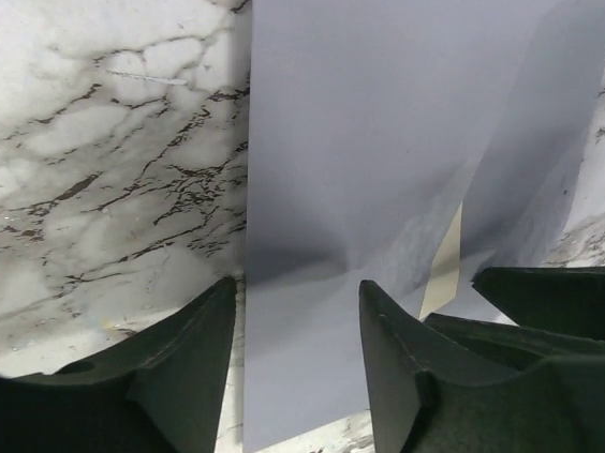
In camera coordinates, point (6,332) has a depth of 131 mm.
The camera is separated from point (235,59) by 109 mm.
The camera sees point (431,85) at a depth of 135 mm.
